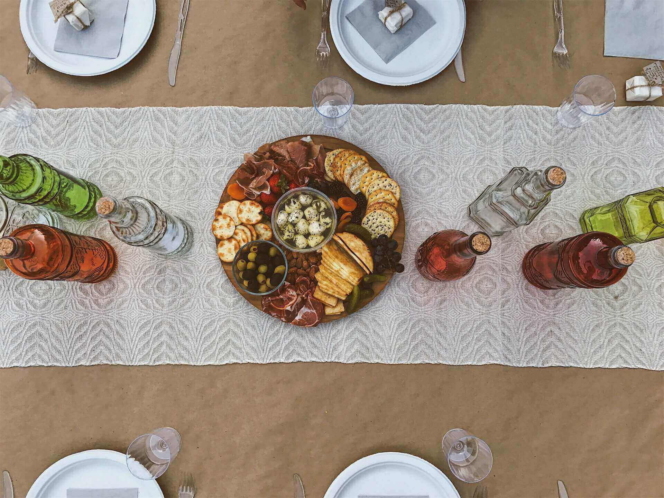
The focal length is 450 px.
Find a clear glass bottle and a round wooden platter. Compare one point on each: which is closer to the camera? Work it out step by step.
Clear glass bottle: pixel (515, 199), depth ≈ 73.8 cm
Round wooden platter: pixel (395, 236), depth ≈ 81.4 cm
Compare the depths: 73.8 < 81.4
Closer to the camera: clear glass bottle
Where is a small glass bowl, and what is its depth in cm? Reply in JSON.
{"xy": [281, 208], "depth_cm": 78.3}
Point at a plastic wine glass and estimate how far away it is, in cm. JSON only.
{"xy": [587, 101], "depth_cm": 88.8}
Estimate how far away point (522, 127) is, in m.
0.882
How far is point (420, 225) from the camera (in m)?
0.853
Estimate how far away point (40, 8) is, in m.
0.882
